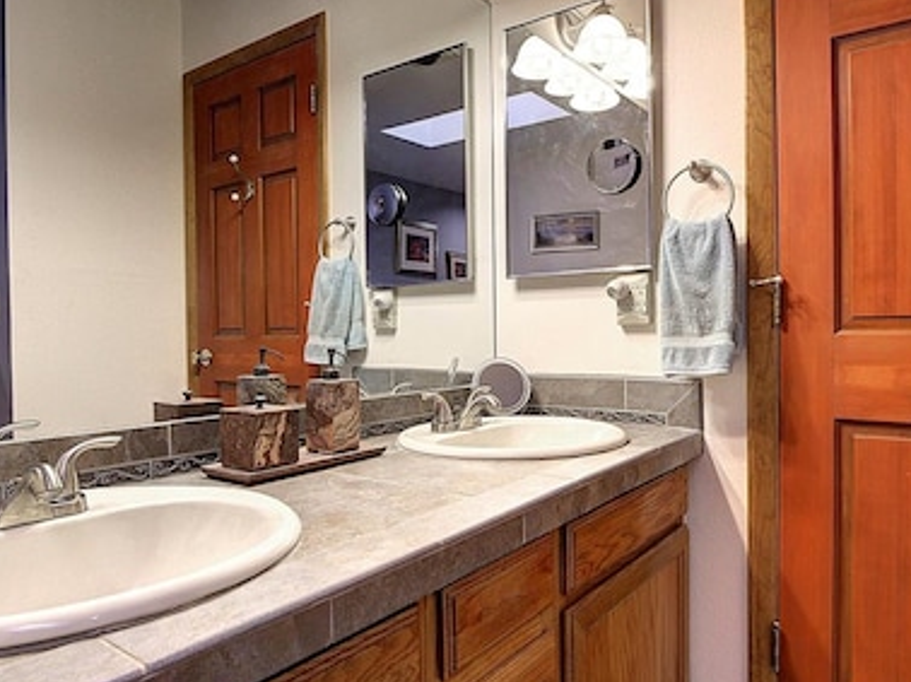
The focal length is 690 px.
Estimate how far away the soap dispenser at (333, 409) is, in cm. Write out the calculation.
Edges: (332, 351), (331, 455)
Real size: about 20.2 cm
Size in pixels = sqrt((332 - 331)^2 + (455 - 351)^2) = 104 px
Distance from the camera = focal length * real size / size in pixels = 690 * 20.2 / 104 = 134.0 cm
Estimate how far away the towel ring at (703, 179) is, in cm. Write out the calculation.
Edges: (662, 190), (736, 189)
Real size: about 16.9 cm
Size in pixels = sqrt((736 - 662)^2 + (190 - 189)^2) = 74 px
Distance from the camera = focal length * real size / size in pixels = 690 * 16.9 / 74 = 157.6 cm
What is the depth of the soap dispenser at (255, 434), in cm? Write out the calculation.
Edges: (219, 438), (301, 438)
Real size: about 13.8 cm
Size in pixels = 301 - 219 = 82 px
Distance from the camera = focal length * real size / size in pixels = 690 * 13.8 / 82 = 116.1 cm
